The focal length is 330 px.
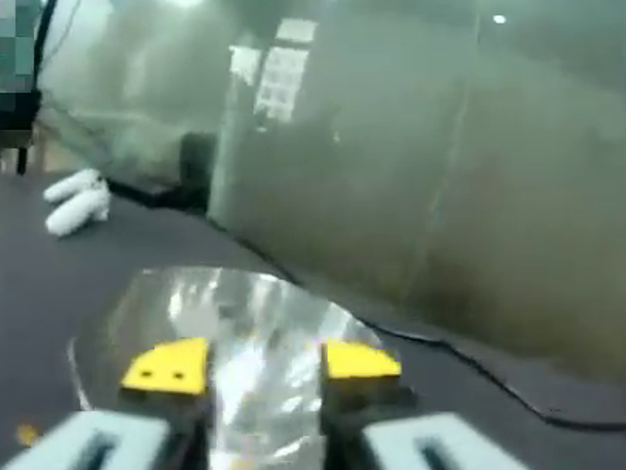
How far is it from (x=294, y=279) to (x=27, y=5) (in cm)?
87.0

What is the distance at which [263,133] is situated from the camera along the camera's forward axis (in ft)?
1.902

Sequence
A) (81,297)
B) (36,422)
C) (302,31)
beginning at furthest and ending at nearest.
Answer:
(302,31) > (81,297) > (36,422)

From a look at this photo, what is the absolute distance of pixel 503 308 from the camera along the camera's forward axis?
43.8 centimetres

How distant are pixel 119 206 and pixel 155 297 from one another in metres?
0.405

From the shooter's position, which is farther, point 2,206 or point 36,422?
point 2,206

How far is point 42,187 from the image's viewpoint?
0.465 m

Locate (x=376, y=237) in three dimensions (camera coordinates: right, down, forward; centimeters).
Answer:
(10.2, 0.5, 51.9)

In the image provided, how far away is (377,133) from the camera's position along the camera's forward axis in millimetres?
484

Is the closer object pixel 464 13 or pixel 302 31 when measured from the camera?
pixel 464 13

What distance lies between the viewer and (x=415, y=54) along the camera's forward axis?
42.7 cm

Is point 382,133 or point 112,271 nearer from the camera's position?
point 112,271

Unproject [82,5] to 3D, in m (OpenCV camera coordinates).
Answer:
(-0.890, -0.892, 0.795)

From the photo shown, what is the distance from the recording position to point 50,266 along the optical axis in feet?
0.971

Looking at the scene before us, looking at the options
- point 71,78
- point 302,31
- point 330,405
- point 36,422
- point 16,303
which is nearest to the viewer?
point 330,405

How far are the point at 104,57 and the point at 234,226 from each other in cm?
72.8

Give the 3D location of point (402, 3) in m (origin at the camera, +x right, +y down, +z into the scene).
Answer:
(0.159, -0.359, 0.411)

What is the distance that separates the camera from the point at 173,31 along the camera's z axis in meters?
0.617

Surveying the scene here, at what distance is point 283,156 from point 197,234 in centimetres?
20.7

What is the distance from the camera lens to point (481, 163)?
420mm

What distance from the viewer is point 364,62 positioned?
465mm

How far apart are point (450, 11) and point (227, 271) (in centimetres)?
48.2
